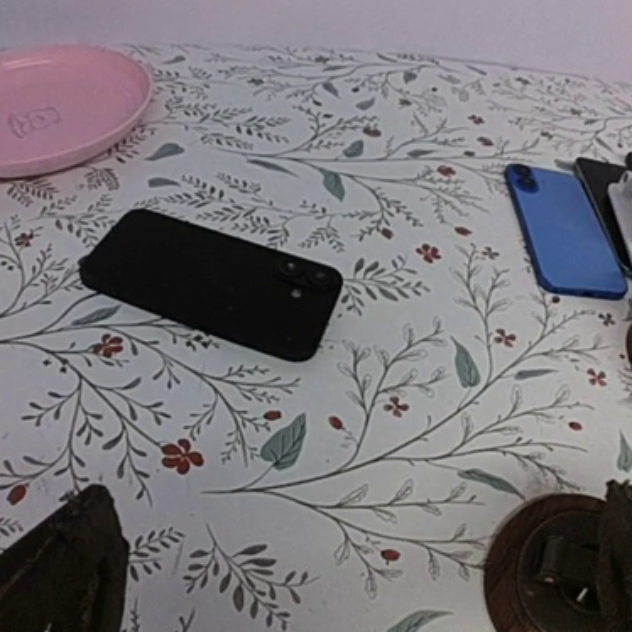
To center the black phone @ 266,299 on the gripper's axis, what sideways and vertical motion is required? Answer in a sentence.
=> It's 53 millimetres left and 82 millimetres down in the gripper's frame.
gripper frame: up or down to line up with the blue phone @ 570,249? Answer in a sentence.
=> To aim directly at the blue phone @ 570,249, the end effector must shift, in its own frame, down.
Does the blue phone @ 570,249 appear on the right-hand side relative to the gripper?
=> Yes
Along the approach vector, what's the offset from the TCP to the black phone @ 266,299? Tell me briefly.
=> 208 millimetres ahead.
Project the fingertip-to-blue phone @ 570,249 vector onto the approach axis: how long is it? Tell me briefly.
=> Roughly 295 millimetres ahead of the tips.
